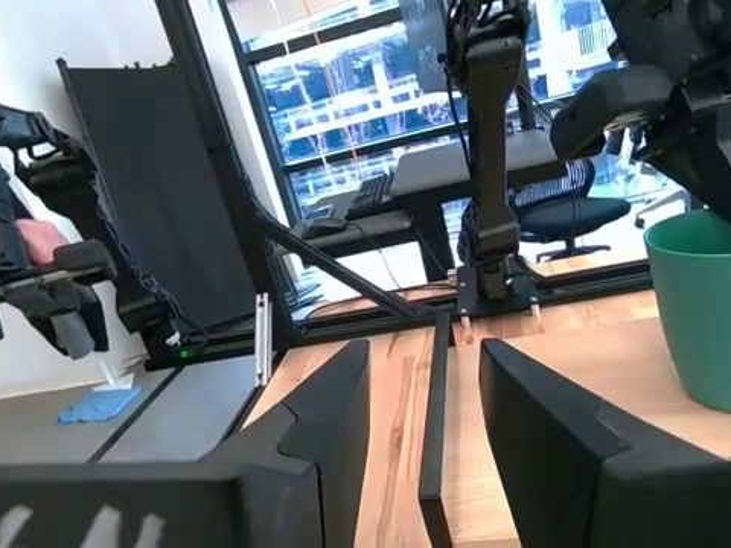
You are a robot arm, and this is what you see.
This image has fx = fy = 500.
1. Check if point <416, 201> is closer to camera than point <358, 289>.
no
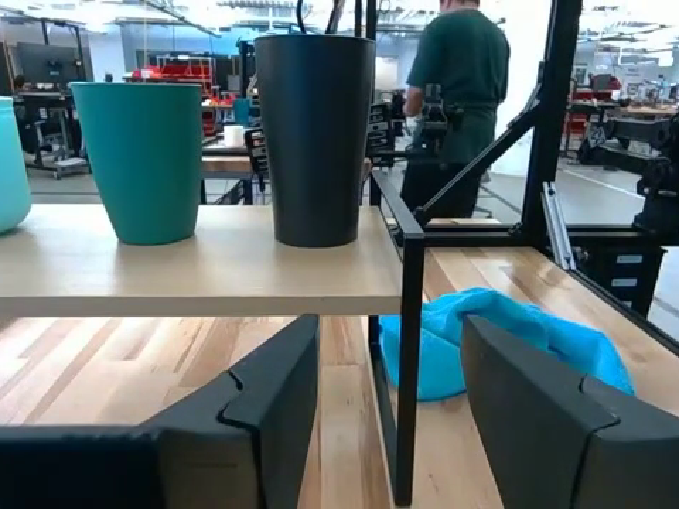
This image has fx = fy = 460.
2. Check if point <61, 61> is closer to camera than point <16, 269>.
no
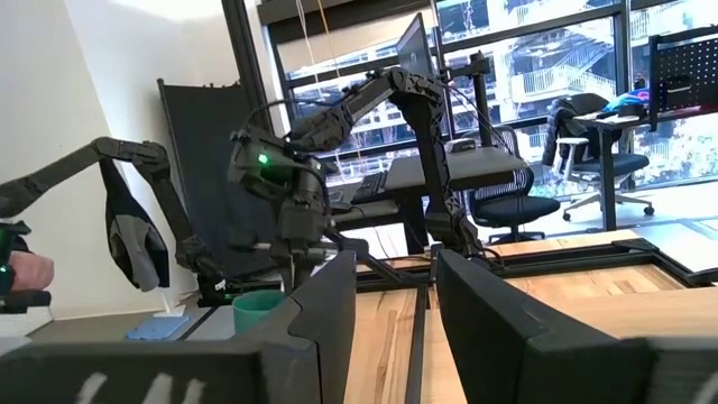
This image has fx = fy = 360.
3. Check if point <608, 222> is closer to camera than point <230, 100>.
yes
